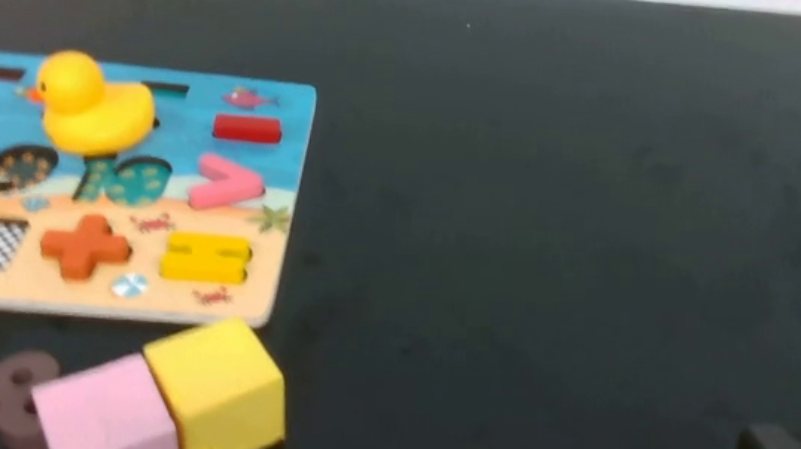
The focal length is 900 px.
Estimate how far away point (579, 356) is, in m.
0.36
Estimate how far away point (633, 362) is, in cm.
35.7
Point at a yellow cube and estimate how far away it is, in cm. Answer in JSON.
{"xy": [221, 387], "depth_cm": 28.2}
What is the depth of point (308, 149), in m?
0.43
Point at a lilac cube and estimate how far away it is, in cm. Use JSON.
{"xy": [104, 439], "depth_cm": 26.4}
